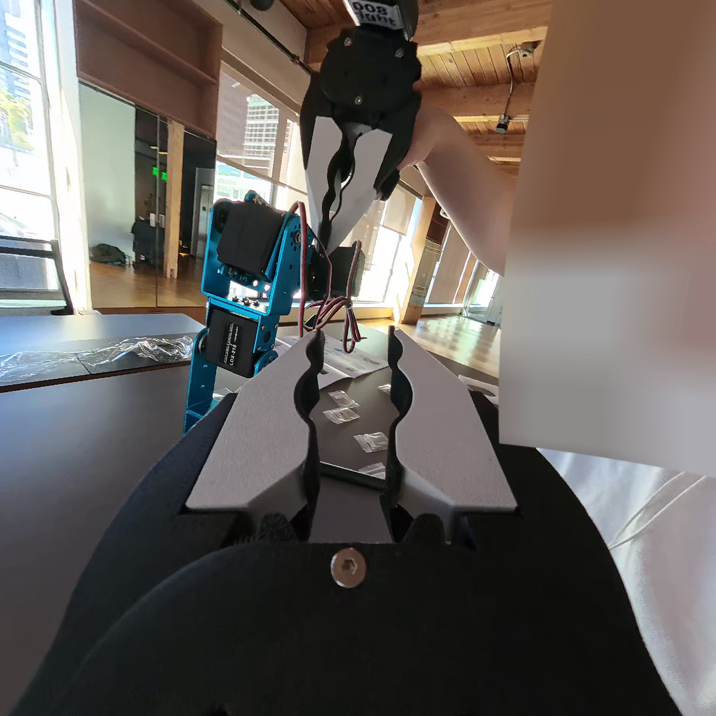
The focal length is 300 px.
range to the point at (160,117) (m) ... 2.38
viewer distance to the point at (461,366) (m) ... 1.05
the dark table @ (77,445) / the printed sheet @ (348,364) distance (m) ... 0.55
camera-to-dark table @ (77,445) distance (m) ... 0.35
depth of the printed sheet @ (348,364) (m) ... 0.80
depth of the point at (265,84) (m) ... 3.20
